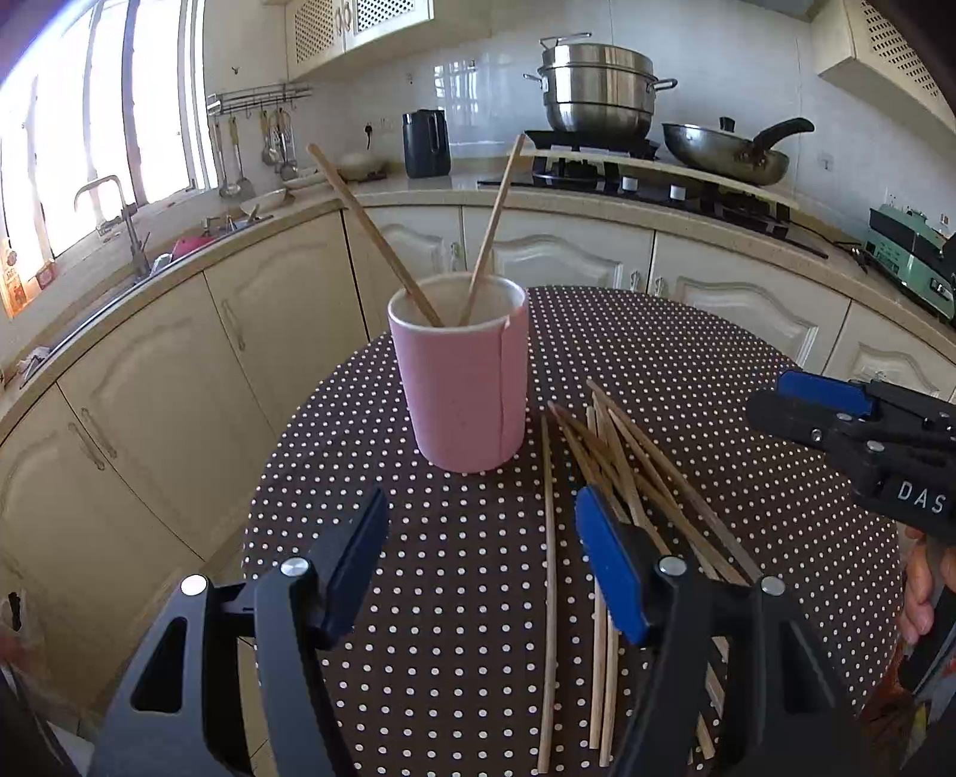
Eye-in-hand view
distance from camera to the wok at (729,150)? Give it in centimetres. 45.9
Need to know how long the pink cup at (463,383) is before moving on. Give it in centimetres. 13.2
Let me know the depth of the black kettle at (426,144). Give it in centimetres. 88.6
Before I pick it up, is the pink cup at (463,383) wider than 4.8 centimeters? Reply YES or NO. YES
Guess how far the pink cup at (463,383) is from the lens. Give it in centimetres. 19.6
